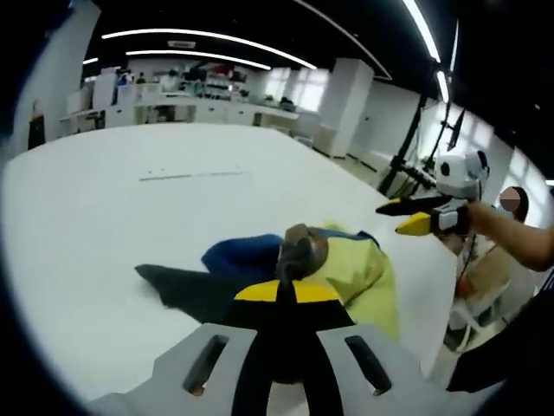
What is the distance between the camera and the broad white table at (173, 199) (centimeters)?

28.5 cm

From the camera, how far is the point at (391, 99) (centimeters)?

369.7 cm

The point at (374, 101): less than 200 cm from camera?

No

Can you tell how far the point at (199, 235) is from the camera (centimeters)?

24.0 cm

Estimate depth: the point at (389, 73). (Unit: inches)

123.9 in

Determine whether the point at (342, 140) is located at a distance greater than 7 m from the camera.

No

